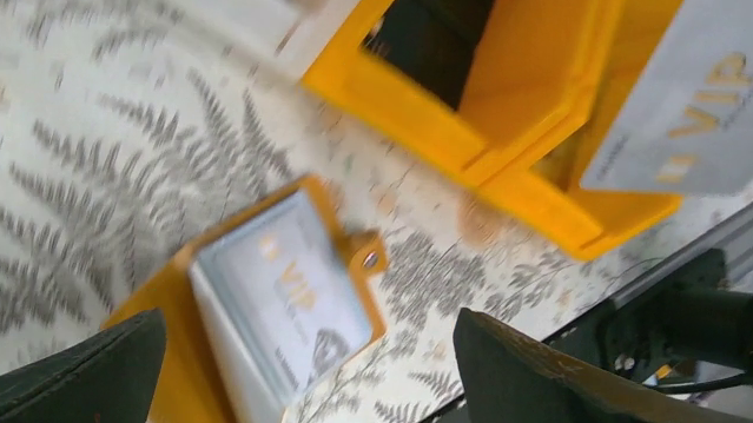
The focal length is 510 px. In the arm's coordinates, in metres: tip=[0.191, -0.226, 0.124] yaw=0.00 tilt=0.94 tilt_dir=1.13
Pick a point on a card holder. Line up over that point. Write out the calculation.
Card holder: pixel (259, 291)
Where the gripper would land: (207, 289)
Error right in the image ~ 0.027 m
Error up in the image ~ -0.003 m
Image right, in the arm's axes = (cos(yaw), sin(yaw)) = (cos(0.00), sin(0.00)) = (1.000, 0.000)
Image up, in the arm's axes = (-sin(yaw), cos(yaw)) = (0.000, 1.000)
Move = error right * image right + error up * image up = 0.027 * (1.000, 0.000) + (-0.003) * (0.000, 1.000) = (0.027, -0.003) m
New position = tip + move = (0.191, -0.226) + (0.027, -0.003) = (0.218, -0.229) m
Length of the move = sqrt(0.027**2 + (-0.003)**2) = 0.027 m
Lined up already (within 0.02 m)? 0.027 >= 0.02, so no
